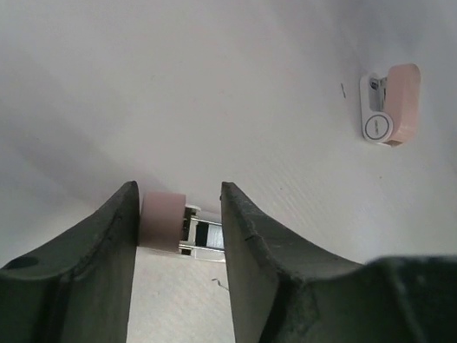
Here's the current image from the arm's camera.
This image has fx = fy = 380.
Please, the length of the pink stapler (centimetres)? It comes to about 6.3 cm.
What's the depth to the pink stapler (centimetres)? Its depth is about 30.2 cm.
